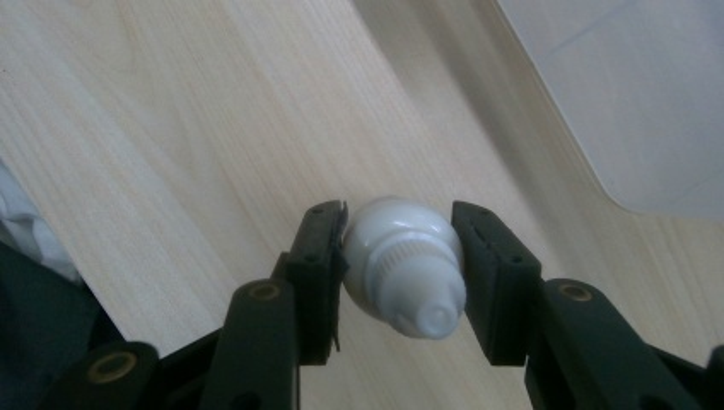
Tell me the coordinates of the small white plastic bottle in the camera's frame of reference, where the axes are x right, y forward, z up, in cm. (0.9, 7.7, -1.3)
